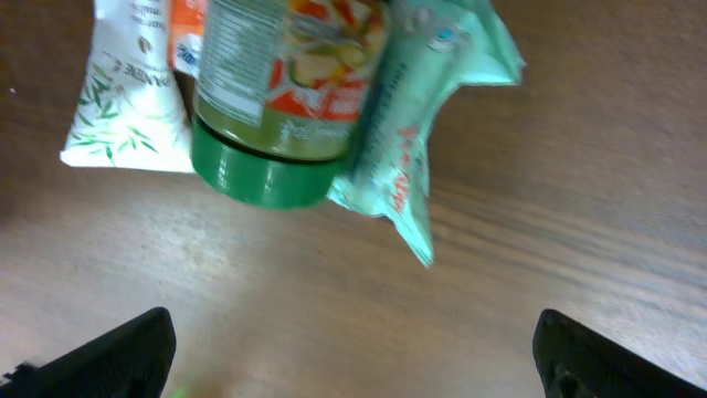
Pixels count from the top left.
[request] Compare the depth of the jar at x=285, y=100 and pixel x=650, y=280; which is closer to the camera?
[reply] the jar at x=285, y=100
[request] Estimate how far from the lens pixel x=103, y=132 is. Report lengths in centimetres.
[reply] About 21 cm.
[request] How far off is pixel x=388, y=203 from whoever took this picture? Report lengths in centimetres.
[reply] Somewhere near 16 cm.
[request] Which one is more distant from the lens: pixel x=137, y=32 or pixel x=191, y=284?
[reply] That would be pixel x=191, y=284.
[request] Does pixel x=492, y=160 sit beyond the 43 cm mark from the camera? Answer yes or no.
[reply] no
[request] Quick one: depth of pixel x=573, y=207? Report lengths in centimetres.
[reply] I'd say 18 cm.
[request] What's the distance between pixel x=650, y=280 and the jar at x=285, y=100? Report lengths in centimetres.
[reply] About 20 cm.
